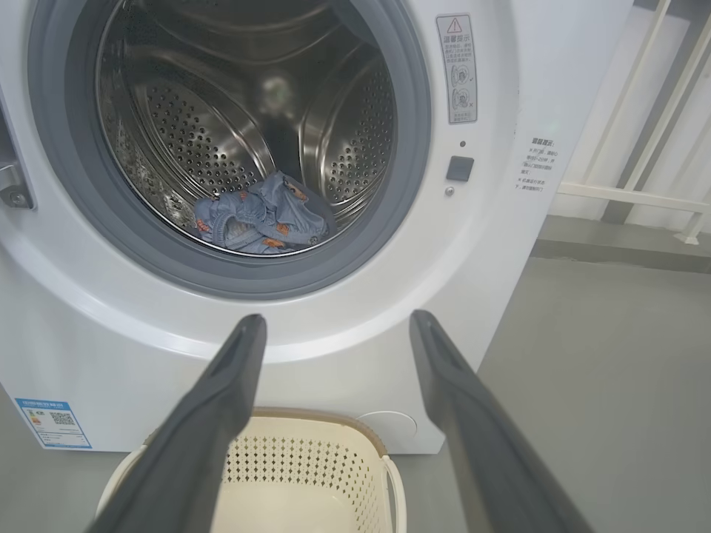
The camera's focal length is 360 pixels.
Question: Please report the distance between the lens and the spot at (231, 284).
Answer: 0.380 m.

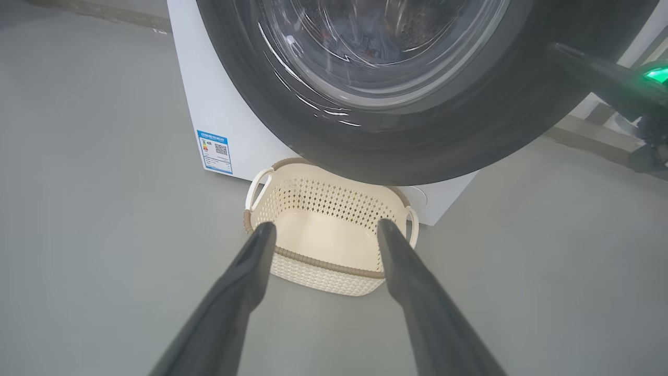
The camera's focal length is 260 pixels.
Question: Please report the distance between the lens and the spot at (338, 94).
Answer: 0.407 m.

